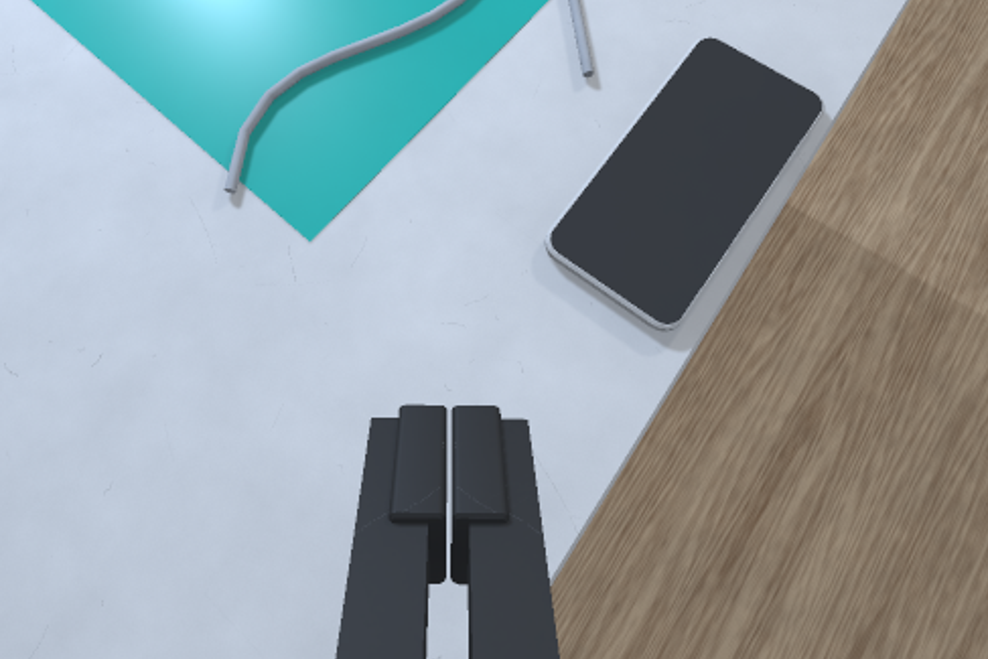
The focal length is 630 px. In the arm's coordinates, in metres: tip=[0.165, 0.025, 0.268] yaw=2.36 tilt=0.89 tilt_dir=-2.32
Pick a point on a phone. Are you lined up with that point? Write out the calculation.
Phone: pixel (684, 183)
Going straight down, the gripper lands at: (465, 461)
Error right in the image ≈ 0.109 m
Error up in the image ≈ 0.133 m
Image right, in the arm's axes = (cos(yaw), sin(yaw)) = (cos(2.36), sin(2.36)) = (-0.710, 0.704)
Image up, in the arm's axes = (-sin(yaw), cos(yaw)) = (-0.704, -0.710)
Move = error right × image right + error up × image up = 0.109 × (-0.710, 0.704) + 0.133 × (-0.704, -0.710) = (-0.171, -0.018) m
Goal = tip + move = (0.165, 0.025) + (-0.171, -0.018) = (-0.006, 0.007) m
Length of the move = √((-0.171)² + (-0.018)²) = 0.172 m
Lined up (within 0.02 m)? 0.172 ≥ 0.02, so no
